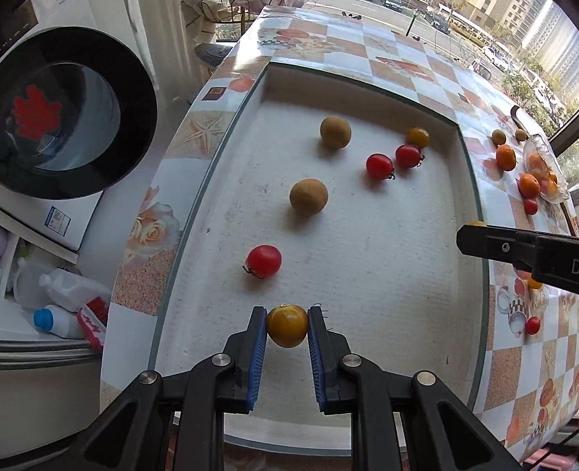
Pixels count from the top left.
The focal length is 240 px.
**camera to point column 130, row 355 distance pls
I need it in centimeters. Tell me briefly.**
Depth: 12.7cm.

**The tray at column 364, row 266: more than 7cm from the lens or not?**
yes

**What's the camera's distance to point column 276, row 415, in centimeters? Tell me briefly.**
The camera is 12.1cm from point column 276, row 415.

